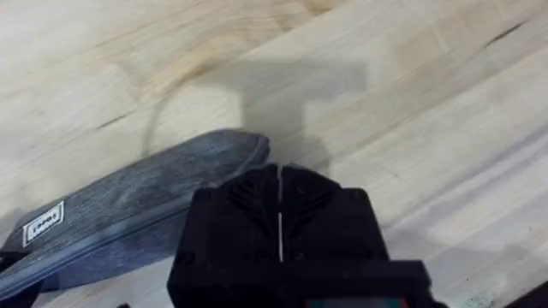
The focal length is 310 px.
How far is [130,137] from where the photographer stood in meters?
0.291

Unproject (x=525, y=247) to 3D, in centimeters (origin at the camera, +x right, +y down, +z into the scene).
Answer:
(28.0, 11.1, 35.4)

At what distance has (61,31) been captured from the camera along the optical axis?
0.277m

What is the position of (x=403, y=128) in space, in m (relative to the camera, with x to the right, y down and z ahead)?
(0.130, -0.022, 0.324)

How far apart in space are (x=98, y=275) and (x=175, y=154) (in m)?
0.119

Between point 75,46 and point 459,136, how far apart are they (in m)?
0.386

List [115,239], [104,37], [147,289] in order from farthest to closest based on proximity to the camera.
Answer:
[147,289] > [104,37] > [115,239]

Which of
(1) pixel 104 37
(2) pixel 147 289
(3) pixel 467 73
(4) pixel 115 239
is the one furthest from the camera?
(3) pixel 467 73

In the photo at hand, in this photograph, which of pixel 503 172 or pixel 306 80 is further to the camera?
pixel 503 172

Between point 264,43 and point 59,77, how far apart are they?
18.7cm

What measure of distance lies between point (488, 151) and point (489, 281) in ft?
0.482

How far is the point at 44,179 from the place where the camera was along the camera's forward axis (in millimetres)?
285

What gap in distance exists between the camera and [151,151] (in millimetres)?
295

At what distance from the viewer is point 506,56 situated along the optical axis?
1.091ft

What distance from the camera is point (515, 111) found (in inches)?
13.34

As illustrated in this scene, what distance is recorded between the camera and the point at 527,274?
1.172 feet

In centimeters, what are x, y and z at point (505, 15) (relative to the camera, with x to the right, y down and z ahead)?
(24.0, -14.1, 32.9)

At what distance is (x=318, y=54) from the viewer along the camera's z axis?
0.308 meters

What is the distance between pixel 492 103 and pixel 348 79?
0.162m

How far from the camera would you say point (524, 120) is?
341 mm

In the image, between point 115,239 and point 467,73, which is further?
point 467,73

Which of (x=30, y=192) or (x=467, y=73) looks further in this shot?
(x=467, y=73)

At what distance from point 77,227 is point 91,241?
0.021m
